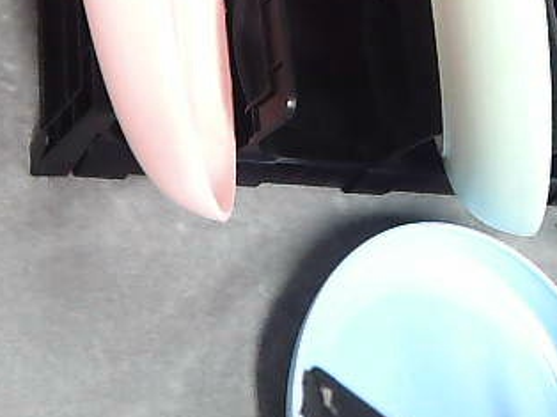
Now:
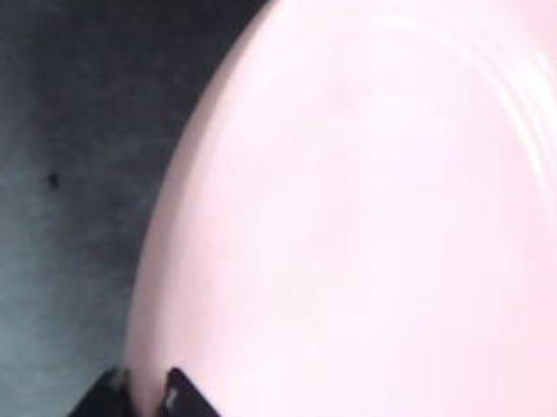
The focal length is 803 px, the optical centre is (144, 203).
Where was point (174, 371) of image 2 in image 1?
on the gripper
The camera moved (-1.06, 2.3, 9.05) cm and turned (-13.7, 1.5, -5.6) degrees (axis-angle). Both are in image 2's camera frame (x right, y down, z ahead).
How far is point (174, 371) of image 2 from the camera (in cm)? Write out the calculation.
Same point in image 1: it moves with the camera, so can't triangulate
Estimated depth ≈ 11.9 cm
